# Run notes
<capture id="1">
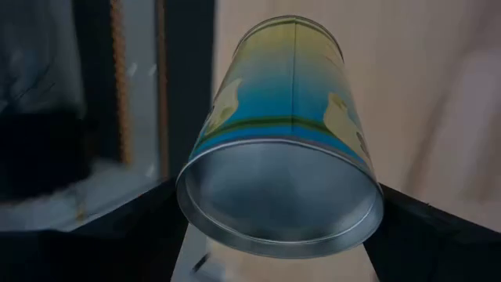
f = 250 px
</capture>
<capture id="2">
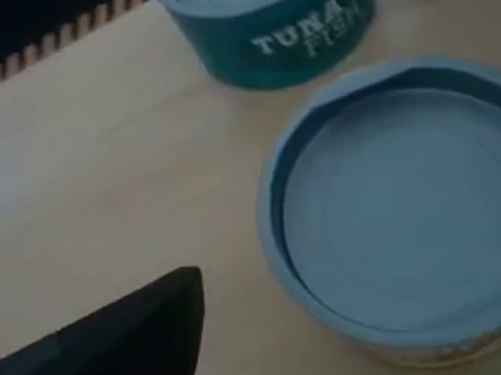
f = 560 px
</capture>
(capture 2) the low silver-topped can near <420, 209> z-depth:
0.1 metres
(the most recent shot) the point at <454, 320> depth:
0.1 metres
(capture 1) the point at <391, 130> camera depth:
0.3 metres
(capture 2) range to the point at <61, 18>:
1.9 metres
